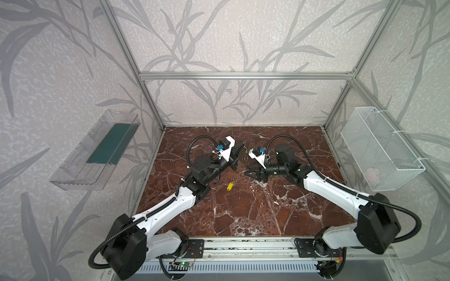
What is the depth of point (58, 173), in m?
0.55
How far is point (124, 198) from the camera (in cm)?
88.1
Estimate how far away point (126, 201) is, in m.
0.89
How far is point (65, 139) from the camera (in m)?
0.58
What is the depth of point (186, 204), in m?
0.54
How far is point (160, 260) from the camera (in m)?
0.72
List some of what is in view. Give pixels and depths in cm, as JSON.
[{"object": "green circuit board", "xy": [183, 263], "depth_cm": 72.0}, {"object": "aluminium mounting rail", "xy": [229, 249], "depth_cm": 76.9}, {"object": "pink object in basket", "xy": [373, 176], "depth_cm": 74.5}, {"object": "white wire mesh basket", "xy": [383, 166], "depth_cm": 78.2}]
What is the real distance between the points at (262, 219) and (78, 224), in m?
0.73
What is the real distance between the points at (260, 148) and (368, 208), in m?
0.37
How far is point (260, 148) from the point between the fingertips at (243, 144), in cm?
7.0
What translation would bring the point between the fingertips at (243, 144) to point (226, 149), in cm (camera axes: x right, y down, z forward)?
-6.4, 1.5, -10.9
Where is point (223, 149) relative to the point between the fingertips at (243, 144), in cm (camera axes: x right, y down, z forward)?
-7.2, 1.7, -11.0
